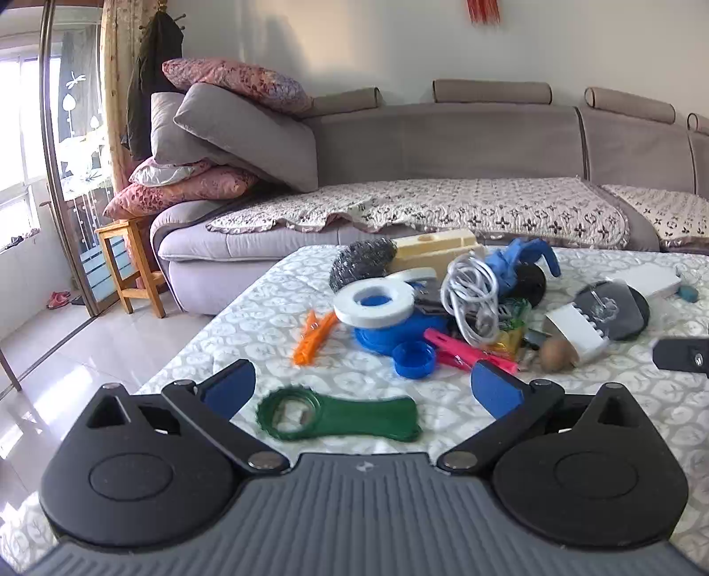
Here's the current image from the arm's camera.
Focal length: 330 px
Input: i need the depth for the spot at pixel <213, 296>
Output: Estimated at 33.0 inches.
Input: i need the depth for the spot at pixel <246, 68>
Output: Estimated at 32.4 inches.
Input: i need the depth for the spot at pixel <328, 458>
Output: Estimated at 2.4 inches.
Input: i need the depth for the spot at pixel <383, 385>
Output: Estimated at 6.8 inches.
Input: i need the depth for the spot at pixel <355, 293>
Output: Estimated at 8.5 inches.
